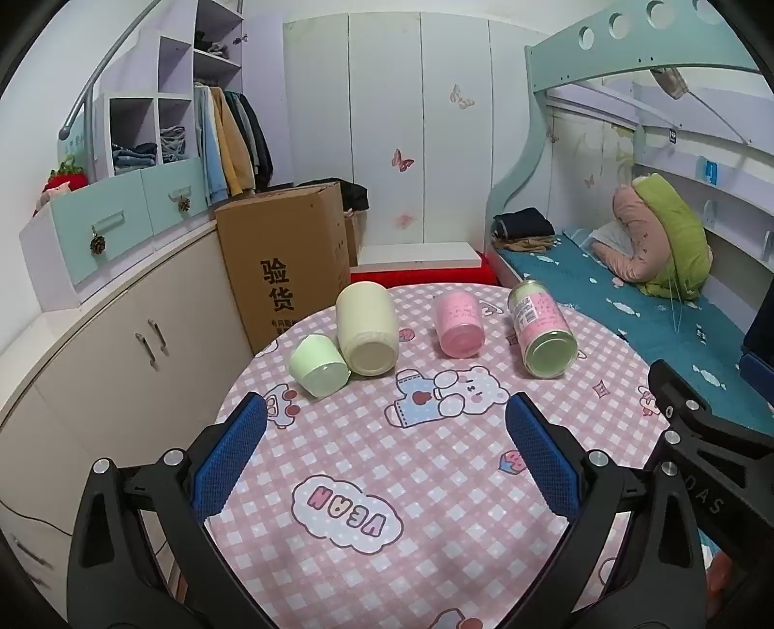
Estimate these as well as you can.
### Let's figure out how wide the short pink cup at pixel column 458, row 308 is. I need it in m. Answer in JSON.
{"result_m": 0.056}

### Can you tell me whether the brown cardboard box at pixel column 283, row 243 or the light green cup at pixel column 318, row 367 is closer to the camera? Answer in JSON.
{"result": "light green cup"}

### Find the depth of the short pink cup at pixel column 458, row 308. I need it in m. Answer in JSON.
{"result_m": 0.361}

